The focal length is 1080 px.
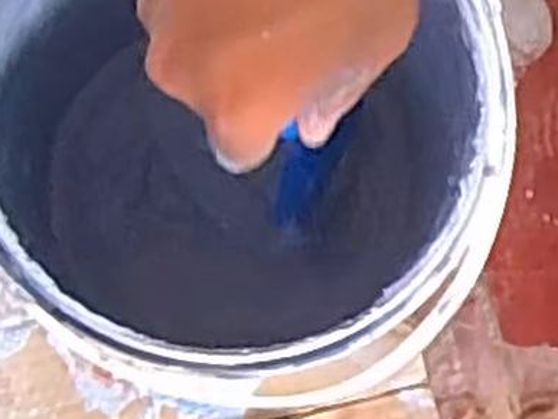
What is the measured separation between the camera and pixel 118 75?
54.7 cm

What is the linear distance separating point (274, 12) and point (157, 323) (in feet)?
0.942

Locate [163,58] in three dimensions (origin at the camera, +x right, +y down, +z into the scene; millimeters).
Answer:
(-32, -42, 301)

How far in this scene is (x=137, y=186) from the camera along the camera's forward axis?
21.59 inches

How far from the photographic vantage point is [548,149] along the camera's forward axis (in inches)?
21.53

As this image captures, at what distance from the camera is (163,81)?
1.001ft

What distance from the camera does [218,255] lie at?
0.551 m

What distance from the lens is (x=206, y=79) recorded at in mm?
294

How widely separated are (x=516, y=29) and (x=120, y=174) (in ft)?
0.707

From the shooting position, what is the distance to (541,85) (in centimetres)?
55.3

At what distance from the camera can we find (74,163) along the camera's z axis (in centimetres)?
54.0

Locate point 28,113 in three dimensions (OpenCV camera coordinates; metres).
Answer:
(-0.125, -0.048, 0.532)

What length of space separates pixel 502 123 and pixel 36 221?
0.260 m

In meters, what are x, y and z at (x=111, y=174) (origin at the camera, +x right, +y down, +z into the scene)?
(-0.085, -0.018, 0.545)

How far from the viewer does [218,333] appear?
21.17 inches

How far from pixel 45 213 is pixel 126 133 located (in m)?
0.059

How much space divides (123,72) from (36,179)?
0.231ft
